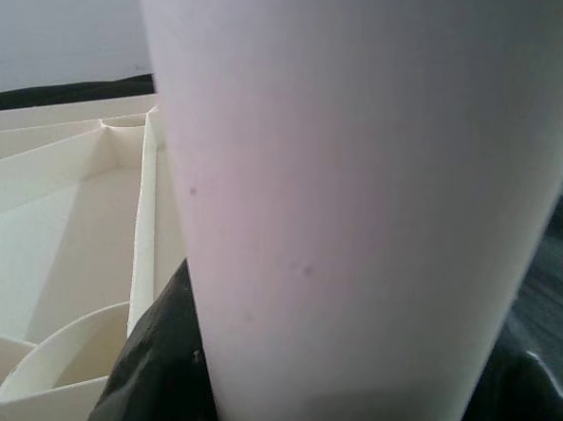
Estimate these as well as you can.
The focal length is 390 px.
Input: For this image, determine the depth of the point at 517,92.
Output: 42 millimetres
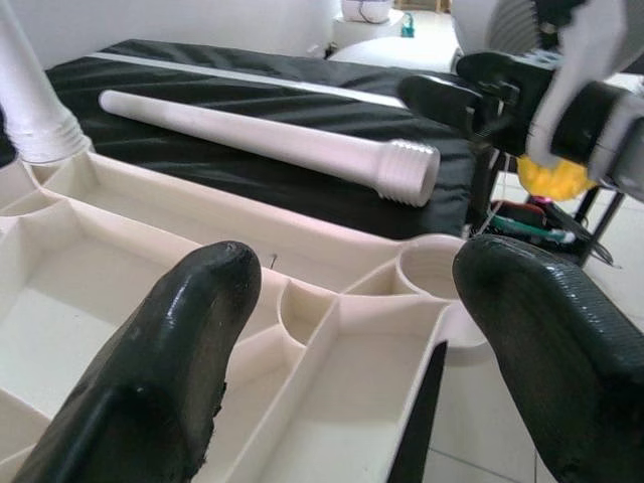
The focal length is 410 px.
Input: For this image, determine the depth of the point at 288,218.
Output: 290 millimetres
